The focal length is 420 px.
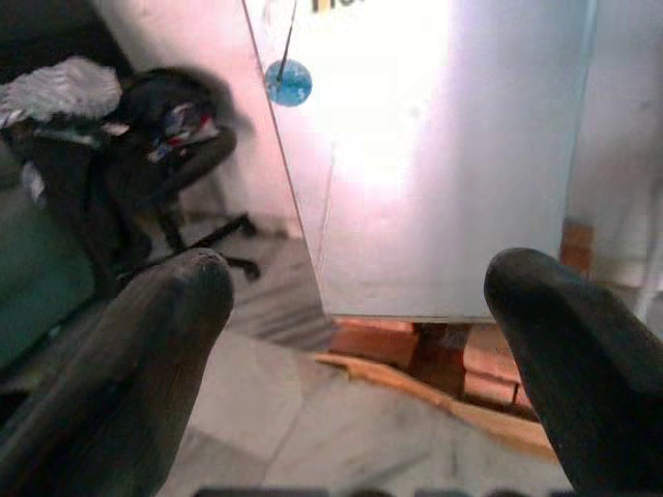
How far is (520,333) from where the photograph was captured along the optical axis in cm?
8.9

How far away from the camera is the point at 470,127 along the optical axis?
63.6 cm

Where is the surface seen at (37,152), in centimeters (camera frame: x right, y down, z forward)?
(-73.9, -23.0, 106.6)

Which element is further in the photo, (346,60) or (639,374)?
(346,60)

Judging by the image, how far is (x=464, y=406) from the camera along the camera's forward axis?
87.5 cm

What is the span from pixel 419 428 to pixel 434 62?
708 millimetres

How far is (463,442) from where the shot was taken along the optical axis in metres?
0.852

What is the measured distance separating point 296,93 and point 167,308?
645 mm

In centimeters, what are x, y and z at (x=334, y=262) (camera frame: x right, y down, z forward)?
(0.3, 3.6, 86.0)

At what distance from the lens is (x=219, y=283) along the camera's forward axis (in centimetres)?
9.4

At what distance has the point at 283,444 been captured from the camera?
0.919 metres

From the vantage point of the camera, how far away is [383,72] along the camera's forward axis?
613mm

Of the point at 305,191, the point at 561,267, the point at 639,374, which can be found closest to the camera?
the point at 639,374

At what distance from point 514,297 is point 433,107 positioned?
0.590 meters

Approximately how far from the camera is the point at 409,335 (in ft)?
3.345

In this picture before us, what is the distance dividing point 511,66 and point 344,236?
400mm

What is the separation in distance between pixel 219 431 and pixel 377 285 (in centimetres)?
50.9

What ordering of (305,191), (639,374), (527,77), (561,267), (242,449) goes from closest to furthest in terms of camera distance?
(639,374) → (561,267) → (527,77) → (305,191) → (242,449)

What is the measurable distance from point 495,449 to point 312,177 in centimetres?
63.8

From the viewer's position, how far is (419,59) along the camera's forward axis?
0.589 m

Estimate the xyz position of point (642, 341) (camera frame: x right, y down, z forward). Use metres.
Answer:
(0.047, 0.015, 0.064)

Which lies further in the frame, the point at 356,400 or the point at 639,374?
the point at 356,400

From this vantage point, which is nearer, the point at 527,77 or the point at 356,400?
the point at 527,77
